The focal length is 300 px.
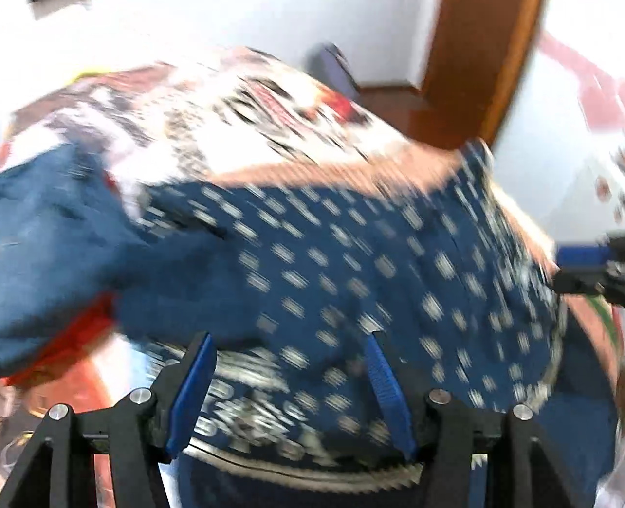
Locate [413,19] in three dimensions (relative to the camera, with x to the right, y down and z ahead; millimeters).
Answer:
(740, -1624, 1514)

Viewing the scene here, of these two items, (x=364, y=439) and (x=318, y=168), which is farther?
(x=318, y=168)

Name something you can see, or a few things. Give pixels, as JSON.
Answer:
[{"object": "wooden door", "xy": [480, 31]}]

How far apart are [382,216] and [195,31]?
1.366 metres

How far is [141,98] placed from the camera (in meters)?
0.514

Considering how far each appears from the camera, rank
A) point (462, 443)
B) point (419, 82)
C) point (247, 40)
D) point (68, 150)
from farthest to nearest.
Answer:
1. point (419, 82)
2. point (247, 40)
3. point (68, 150)
4. point (462, 443)

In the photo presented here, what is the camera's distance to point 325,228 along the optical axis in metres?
0.277

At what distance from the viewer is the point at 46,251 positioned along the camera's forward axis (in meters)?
0.206

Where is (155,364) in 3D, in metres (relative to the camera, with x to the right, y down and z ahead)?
(-0.124, 0.088, 0.202)

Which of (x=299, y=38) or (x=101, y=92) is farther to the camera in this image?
(x=299, y=38)

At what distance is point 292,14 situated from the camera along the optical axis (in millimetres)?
1191

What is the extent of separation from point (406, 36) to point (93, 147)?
2093mm

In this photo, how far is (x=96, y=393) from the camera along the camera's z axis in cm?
21.3

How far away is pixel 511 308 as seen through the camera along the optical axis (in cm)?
25.1

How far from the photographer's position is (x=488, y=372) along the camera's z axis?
0.646ft

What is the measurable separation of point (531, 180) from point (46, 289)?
1.432 m

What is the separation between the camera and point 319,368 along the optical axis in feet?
0.637

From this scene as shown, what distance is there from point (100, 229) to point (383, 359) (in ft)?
0.825
